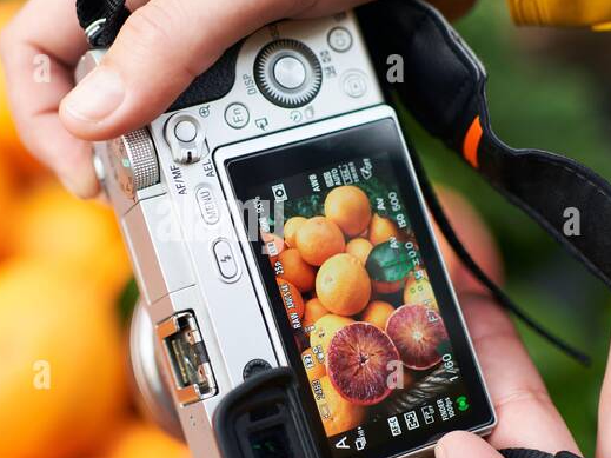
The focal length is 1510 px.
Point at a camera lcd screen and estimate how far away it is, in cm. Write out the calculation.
Position in the image: (358, 292)
Edge pixels: (306, 139), (413, 449)
Size in the image = sqrt((413 - 306)^2 + (449 - 139)^2) = 328 px
Physical size ≈ 7.4 cm
Distance from the camera = focal length * physical size / size in the image = 1510 * 7.4 / 328 = 34.1 cm
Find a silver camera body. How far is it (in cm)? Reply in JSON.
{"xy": [224, 233], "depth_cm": 33.5}
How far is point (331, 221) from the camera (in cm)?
34.2
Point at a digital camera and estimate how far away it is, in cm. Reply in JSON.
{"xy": [287, 284], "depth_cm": 33.7}
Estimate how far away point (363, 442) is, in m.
0.332
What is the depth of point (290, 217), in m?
0.340
